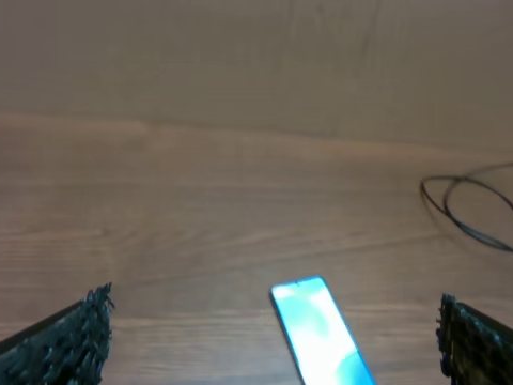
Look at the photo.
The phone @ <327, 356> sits 33.2 centimeters from the gripper's fingertips.
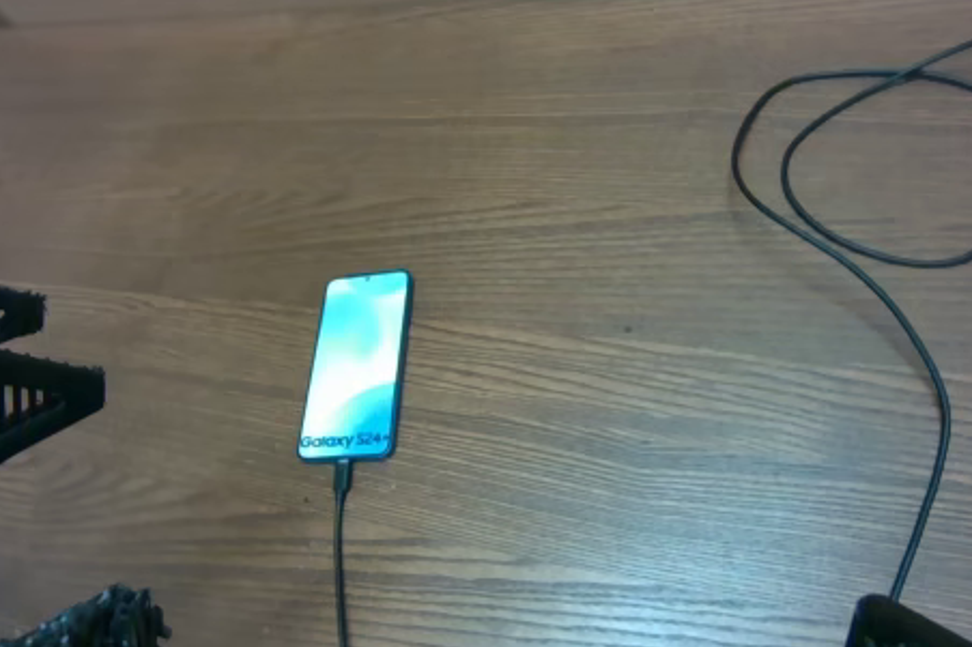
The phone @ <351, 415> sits 43.8 centimeters from the gripper's fingertips.
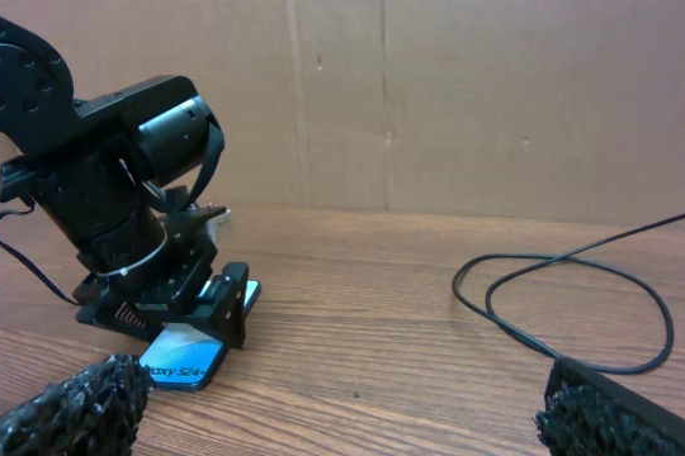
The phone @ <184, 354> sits 31.9 centimeters from the gripper's fingertips.
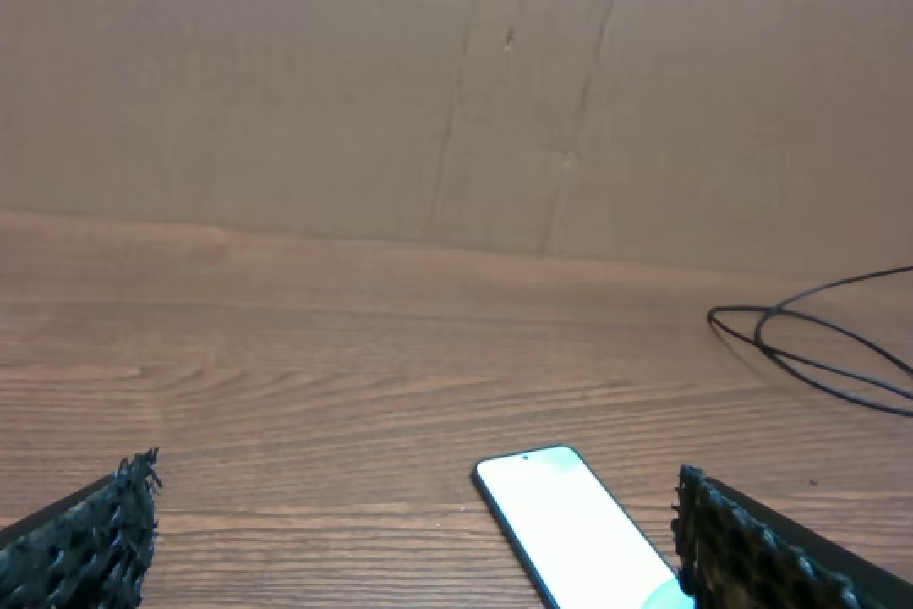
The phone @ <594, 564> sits 23.7 centimeters from the gripper's fingertips.
